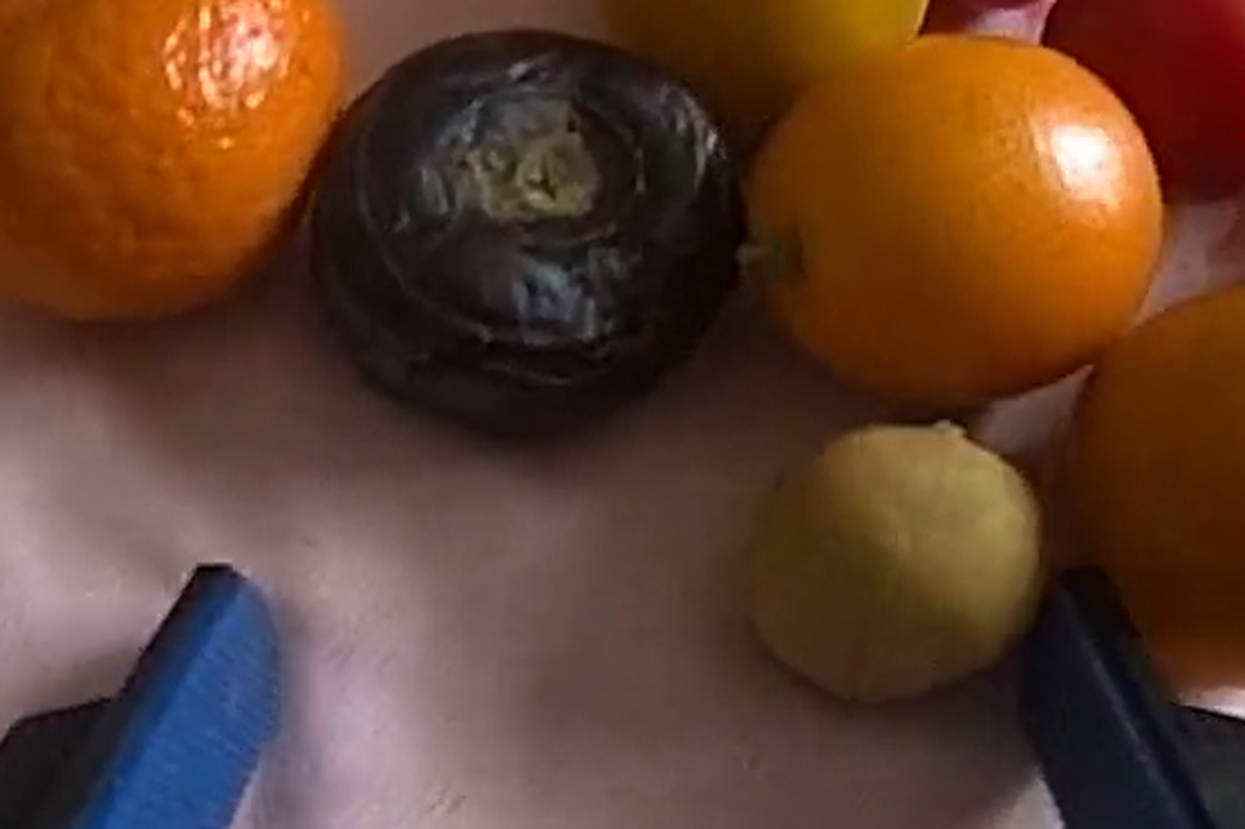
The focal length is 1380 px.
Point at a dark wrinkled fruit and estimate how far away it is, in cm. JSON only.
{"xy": [527, 207], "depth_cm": 12.5}
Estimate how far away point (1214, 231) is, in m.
0.145
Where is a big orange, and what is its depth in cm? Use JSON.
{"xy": [128, 106], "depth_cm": 11.4}
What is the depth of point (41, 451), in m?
0.128
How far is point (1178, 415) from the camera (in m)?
0.106
